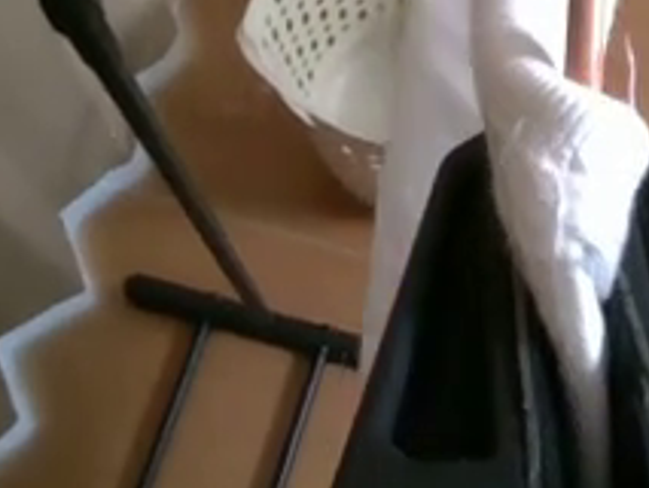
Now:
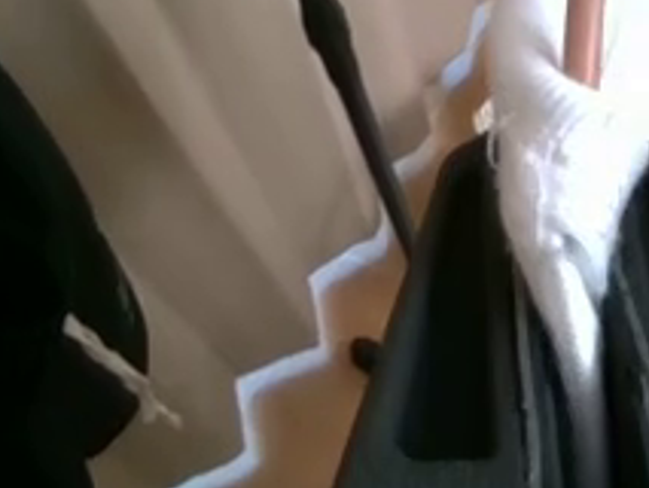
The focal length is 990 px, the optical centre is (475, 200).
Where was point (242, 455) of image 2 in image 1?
[17, 424]
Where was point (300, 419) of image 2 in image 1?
[77, 367]
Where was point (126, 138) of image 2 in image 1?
out of view
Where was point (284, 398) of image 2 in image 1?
[51, 347]
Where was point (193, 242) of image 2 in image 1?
out of view
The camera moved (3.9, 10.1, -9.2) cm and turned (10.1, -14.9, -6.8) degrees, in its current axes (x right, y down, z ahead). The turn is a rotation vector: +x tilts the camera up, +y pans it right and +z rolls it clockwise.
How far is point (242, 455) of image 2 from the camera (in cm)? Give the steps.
Same point in image 1: (17, 424)
Lens distortion: small
Corrected for the turn = (17, 424) rotated by (-10.1, 14.9, 6.8) degrees = (255, 549)
Shift in y = 549 − 455 = 94 px
Pixels from centre = 549 − 200 = 349 px
Depth = (focal length × move down − pixels from centre × move ahead) / shift = (990 × 10.1 − 349 × (-9.2)) / 94 = (9999 − (-3210.8)) / 94 = 13209.8 / 94 = 140.5 cm
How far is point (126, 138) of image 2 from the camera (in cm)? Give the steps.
Same point in image 1: out of view, so can't triangulate
Estimated depth ≈ 97.1 cm
